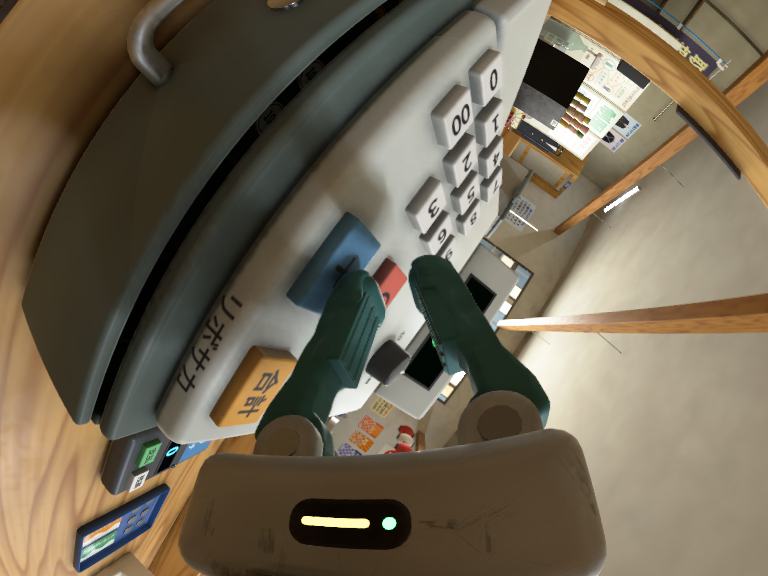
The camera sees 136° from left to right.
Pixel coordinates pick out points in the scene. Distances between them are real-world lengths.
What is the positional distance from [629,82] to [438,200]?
13.335 ft

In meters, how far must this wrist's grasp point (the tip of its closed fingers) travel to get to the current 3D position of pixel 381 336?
0.10

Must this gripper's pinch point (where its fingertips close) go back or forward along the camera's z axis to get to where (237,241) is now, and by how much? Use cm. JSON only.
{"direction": "back", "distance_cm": 2.2}

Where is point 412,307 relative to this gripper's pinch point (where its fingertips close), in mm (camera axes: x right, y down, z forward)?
(16, 15, 116)

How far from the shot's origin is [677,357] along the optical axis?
1710mm

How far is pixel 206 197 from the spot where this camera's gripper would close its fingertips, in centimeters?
13.4

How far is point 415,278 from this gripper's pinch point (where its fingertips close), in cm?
1.6

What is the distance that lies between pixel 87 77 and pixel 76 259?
8.0 centimetres

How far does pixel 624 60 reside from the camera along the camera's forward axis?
0.55 metres

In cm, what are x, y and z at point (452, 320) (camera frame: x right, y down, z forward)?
(1.9, 0.9, 8.9)

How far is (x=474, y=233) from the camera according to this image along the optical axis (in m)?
0.27

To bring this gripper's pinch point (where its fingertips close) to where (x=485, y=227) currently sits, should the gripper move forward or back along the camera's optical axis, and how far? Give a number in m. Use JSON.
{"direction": "forward", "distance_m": 0.163}

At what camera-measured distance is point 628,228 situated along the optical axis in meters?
3.80

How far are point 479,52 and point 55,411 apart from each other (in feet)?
1.15

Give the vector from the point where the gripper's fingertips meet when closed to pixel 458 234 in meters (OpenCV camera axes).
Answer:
(0.050, -0.039, 0.108)

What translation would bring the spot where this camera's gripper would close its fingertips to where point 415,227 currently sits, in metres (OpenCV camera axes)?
(0.011, -0.030, 0.038)

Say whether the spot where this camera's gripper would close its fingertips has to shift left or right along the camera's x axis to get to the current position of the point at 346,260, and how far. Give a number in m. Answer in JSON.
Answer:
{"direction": "left", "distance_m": 0.019}

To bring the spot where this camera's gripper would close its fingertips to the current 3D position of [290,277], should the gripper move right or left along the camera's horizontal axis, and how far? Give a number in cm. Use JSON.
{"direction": "left", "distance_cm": 3.7}

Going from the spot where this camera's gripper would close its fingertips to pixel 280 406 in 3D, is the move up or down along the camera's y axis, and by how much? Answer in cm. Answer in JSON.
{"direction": "down", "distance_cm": 3.3}

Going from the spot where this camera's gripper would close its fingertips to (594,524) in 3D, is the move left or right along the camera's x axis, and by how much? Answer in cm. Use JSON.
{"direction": "right", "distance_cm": 2.3}
